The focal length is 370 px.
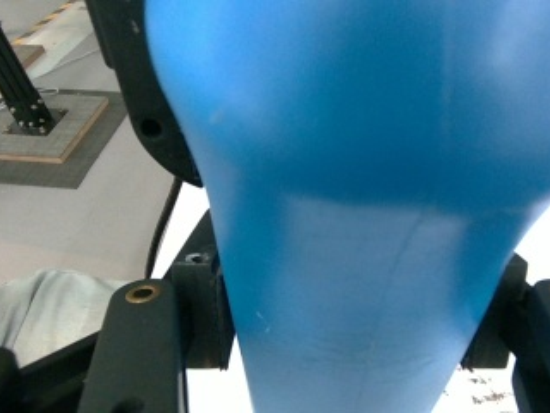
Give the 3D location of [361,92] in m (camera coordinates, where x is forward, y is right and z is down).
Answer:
(0.036, 0.008, -0.011)

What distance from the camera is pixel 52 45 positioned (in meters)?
1.967

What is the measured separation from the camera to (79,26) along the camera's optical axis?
2.127 metres

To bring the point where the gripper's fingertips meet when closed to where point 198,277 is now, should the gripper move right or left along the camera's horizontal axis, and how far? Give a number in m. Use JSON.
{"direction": "left", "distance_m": 0.031}

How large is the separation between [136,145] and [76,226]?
403 mm

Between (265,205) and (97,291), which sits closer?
(265,205)

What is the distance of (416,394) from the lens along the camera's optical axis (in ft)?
0.265

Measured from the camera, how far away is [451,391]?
8.85 inches

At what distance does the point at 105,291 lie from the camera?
1.458ft

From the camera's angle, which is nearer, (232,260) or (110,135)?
(232,260)

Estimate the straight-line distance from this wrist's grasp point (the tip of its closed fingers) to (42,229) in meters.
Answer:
1.302

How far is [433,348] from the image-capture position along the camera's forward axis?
0.224 ft

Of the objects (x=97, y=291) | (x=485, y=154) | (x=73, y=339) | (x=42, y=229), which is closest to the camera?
(x=485, y=154)

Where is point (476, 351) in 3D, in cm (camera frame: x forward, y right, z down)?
(7.9, 4.4, 3.2)

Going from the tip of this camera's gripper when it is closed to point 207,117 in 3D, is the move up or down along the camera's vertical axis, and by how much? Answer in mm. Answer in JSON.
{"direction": "up", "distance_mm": 16}

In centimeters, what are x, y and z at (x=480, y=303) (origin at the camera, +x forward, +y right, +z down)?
(6.4, 3.6, 1.7)

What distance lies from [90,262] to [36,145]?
1.961 feet

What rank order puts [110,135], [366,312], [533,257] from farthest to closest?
[110,135] > [533,257] > [366,312]

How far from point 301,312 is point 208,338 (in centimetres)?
2.6

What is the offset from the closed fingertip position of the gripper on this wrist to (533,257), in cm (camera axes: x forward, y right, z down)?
(17.7, 19.4, 3.5)

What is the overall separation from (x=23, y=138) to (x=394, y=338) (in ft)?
5.588

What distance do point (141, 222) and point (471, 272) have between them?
122.1cm

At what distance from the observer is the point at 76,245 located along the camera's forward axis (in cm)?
114.3

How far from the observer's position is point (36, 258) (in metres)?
1.120

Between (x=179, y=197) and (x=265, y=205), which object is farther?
(x=179, y=197)

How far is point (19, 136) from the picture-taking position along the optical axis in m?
1.449

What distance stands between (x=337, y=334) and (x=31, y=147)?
1630 mm
